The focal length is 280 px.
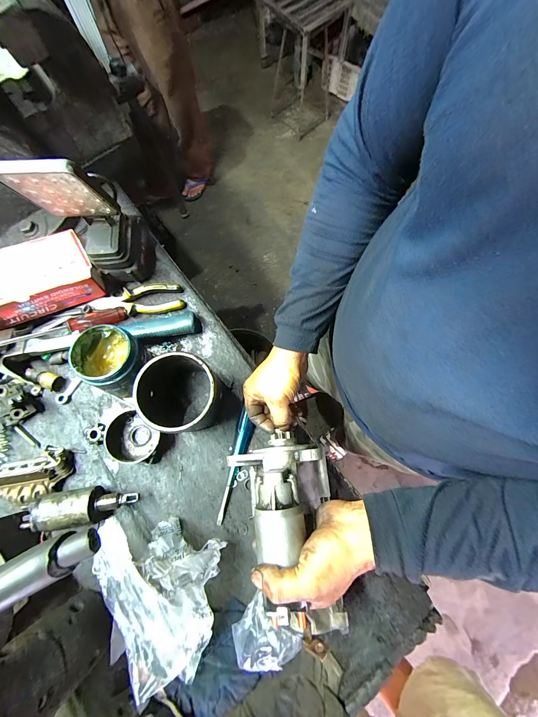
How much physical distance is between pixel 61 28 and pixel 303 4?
1.410 meters

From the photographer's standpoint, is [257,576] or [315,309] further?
[315,309]

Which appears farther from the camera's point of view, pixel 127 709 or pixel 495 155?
pixel 127 709

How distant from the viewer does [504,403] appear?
0.570 ft

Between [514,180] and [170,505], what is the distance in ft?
1.701

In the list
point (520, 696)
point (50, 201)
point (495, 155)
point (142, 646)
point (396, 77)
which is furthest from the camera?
point (520, 696)

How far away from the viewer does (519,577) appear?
22.7 centimetres

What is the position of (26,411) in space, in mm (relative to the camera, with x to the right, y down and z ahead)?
(-398, 87, 454)

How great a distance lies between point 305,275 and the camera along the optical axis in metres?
0.355

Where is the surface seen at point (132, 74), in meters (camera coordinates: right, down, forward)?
(-0.251, -0.521, 0.508)

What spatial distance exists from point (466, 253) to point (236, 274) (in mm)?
1368

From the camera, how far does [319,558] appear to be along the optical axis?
262mm

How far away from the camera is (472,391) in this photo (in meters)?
0.189

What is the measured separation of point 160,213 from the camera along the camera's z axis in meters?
1.390

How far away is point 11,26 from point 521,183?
575mm

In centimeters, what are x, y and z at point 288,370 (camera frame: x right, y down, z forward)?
(2.6, 1.7, 37.4)

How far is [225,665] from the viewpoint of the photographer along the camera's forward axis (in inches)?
14.21

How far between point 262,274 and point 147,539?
49.41 inches

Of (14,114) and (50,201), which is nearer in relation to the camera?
(50,201)

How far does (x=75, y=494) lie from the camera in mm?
398

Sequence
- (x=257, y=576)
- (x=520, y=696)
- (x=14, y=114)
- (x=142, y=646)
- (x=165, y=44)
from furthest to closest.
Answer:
(x=520, y=696), (x=165, y=44), (x=14, y=114), (x=142, y=646), (x=257, y=576)

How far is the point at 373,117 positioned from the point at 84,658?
0.662 meters

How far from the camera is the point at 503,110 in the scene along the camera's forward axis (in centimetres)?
13.0
